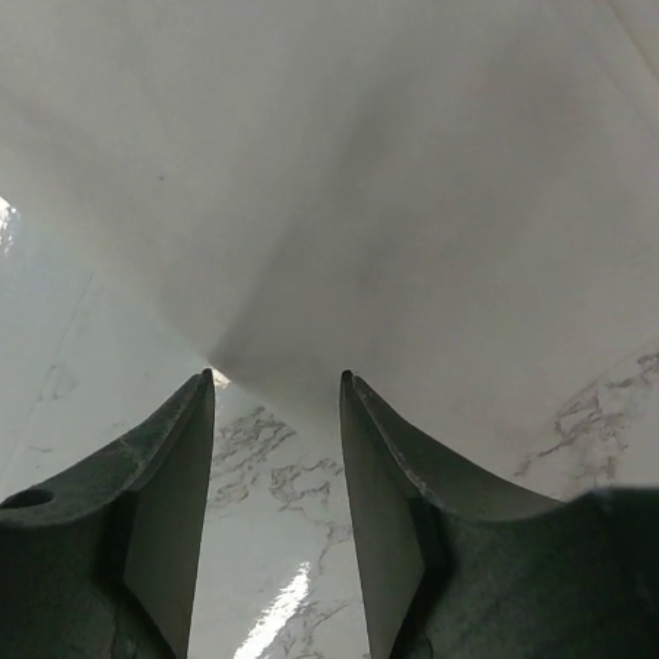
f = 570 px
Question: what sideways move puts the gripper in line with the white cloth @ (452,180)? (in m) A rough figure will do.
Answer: 0.05 metres right.

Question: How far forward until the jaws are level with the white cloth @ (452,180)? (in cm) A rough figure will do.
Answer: 4 centimetres.

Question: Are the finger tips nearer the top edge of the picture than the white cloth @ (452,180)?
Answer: No.

